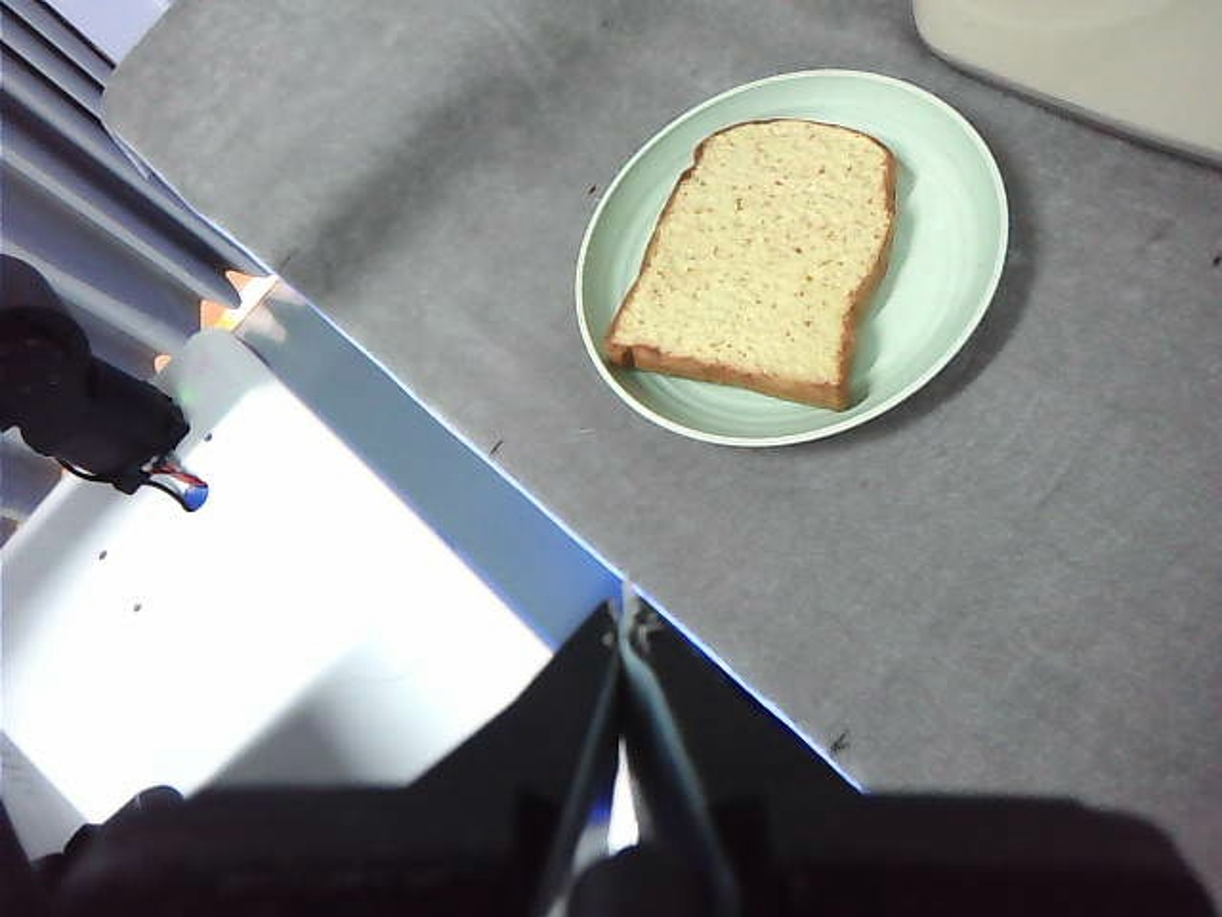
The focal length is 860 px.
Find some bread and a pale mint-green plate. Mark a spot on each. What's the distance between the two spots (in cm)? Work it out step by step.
Bread: pixel (770, 247), depth ≈ 40.2 cm
Pale mint-green plate: pixel (948, 253), depth ≈ 39.0 cm
Offset in the image plane ≈ 7.8 cm
Depth offset = 40.2 - 39.0 = 1.2 cm
Distance = √(offset in the image plane² + depth offset²) = √(7.8² + 1.2²) = 7.9 cm
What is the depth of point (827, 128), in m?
0.417
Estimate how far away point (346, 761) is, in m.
0.409
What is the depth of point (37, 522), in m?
0.541
